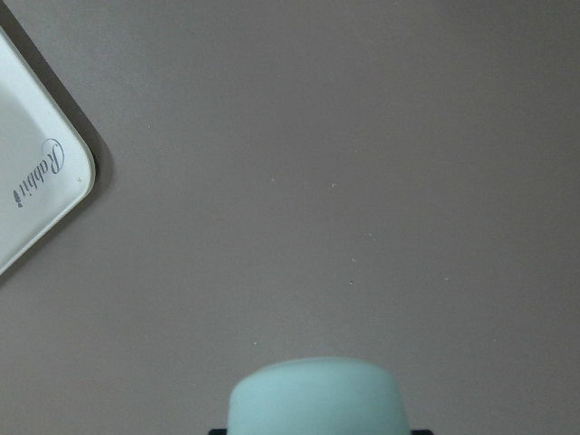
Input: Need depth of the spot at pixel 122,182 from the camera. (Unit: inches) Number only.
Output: 14.5
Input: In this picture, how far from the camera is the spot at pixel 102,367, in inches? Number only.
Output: 17.4
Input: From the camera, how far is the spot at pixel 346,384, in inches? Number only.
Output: 4.6
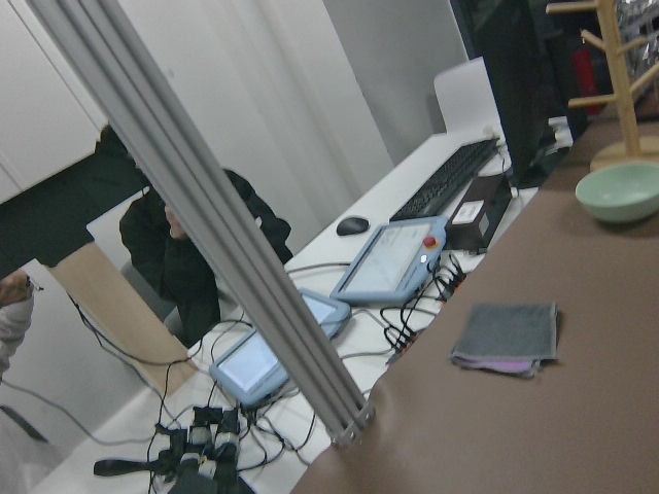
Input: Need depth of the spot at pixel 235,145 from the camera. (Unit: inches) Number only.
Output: 105.7
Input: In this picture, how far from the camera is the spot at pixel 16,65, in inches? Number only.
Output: 79.3
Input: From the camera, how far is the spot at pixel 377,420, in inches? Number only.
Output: 25.5
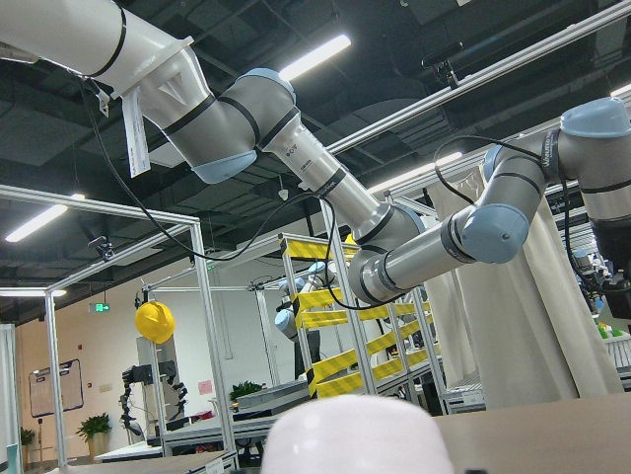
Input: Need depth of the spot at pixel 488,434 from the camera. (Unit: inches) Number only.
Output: 40.1
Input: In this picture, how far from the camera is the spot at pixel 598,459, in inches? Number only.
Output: 28.2
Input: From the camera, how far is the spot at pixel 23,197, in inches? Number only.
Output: 53.0
